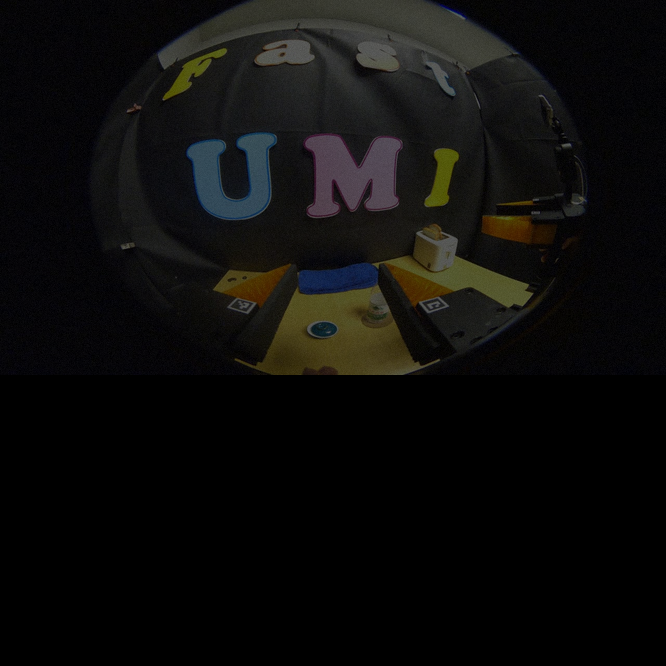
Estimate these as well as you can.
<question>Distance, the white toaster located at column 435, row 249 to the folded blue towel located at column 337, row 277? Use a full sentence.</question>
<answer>The folded blue towel located at column 337, row 277 lies at a distance from the white toaster located at column 435, row 249 of about 40.8 centimetres.</answer>
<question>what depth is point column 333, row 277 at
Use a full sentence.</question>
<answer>Point column 333, row 277 has a depth from the camera of 57.7 centimetres.</answer>
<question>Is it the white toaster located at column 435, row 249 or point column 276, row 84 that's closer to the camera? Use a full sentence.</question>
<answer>Between the white toaster located at column 435, row 249 and point column 276, row 84, the lens is nearest to point column 276, row 84.</answer>
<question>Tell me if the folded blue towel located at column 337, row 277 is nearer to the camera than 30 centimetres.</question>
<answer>No</answer>
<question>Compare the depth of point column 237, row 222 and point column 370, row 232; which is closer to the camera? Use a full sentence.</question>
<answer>Measured from the camera, the closer of point column 237, row 222 and point column 370, row 232 is point column 237, row 222.</answer>
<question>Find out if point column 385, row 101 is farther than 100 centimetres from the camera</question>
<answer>No</answer>
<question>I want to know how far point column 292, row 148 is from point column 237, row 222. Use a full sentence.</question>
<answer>From point column 292, row 148 to point column 237, row 222 it is 34.3 centimetres.</answer>
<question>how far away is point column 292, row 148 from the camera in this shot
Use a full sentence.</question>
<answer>Looking through the camera, point column 292, row 148 is about 48.4 centimetres away.</answer>
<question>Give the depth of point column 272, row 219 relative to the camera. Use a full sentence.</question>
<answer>The range from the camera to point column 272, row 219 is 51.7 centimetres.</answer>
